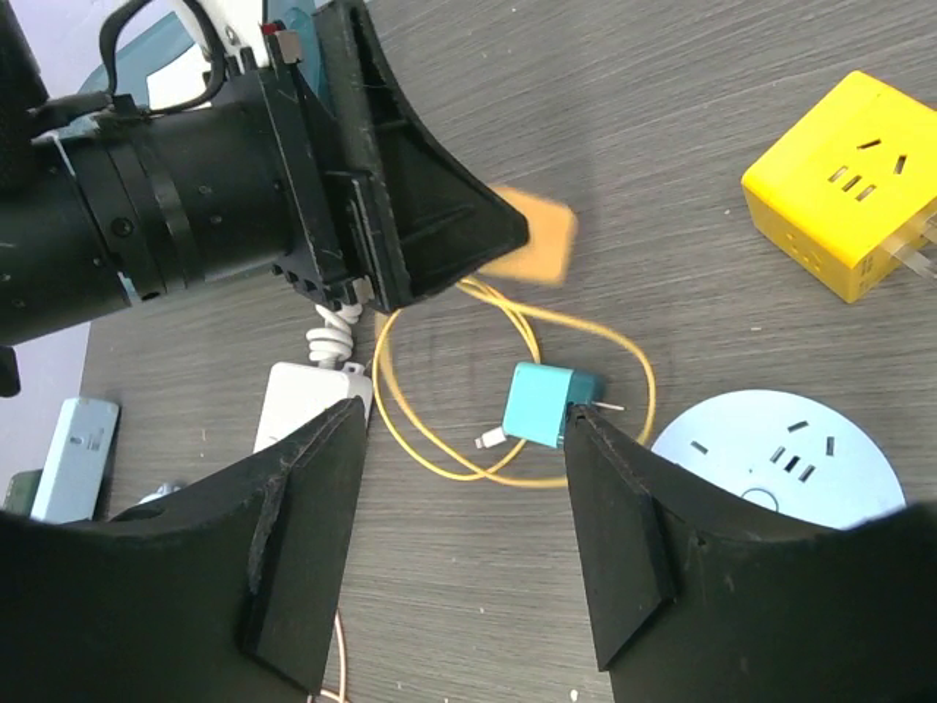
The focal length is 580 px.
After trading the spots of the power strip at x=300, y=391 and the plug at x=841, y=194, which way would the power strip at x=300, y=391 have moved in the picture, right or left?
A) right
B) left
A)

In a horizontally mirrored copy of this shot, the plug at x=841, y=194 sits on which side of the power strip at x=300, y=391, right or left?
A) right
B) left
B)

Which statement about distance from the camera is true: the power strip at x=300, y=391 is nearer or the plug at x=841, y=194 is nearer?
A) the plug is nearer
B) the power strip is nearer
A)

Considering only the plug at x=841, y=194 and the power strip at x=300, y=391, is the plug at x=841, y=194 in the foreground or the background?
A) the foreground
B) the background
A)

